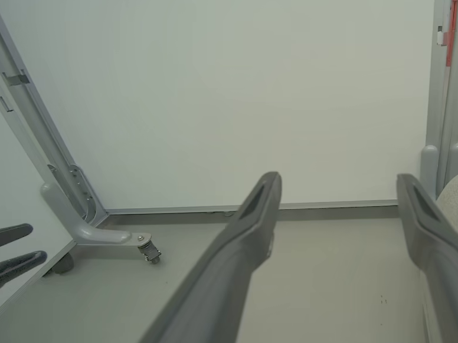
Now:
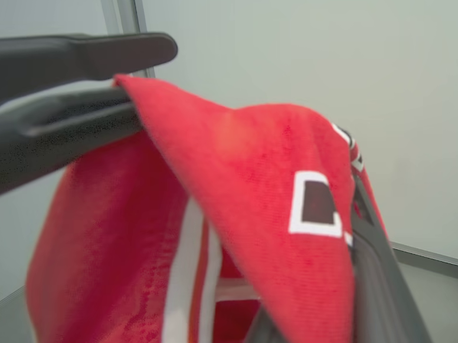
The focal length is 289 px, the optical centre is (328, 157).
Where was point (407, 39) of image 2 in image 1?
[286, 6]
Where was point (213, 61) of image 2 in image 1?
[102, 70]
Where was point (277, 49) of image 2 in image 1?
[165, 42]
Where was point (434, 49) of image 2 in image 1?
[313, 10]
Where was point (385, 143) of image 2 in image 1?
[296, 110]
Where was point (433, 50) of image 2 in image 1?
[312, 12]
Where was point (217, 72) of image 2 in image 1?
[110, 80]
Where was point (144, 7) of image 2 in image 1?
[11, 31]
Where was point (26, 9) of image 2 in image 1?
out of view
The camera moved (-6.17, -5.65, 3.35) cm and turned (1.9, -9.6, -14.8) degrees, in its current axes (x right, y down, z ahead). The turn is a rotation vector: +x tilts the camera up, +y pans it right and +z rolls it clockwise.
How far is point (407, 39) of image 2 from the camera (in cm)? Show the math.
Same point in image 1: (286, 6)
Lens distortion: small
With the camera's turn undone = (286, 6) rotated by (-1.9, 9.6, 14.8) degrees = (372, 18)
Parallax in x = 372 − 407 = -35 px
Pixels from centre = 372 − 328 = 44 px
Depth = (focal length × move right − pixels from centre × move ahead) ÷ parallax = (289 × (-6.17) − 44 × 3.35) ÷ (-35) = (-1783.13 − 147.4) ÷ (-35) = -1930.53 ÷ (-35) = 55.2 cm
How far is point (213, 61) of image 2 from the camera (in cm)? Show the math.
Same point in image 1: (102, 70)
Lens distortion: too large to triangulate
Estimated depth ≈ 70.8 cm
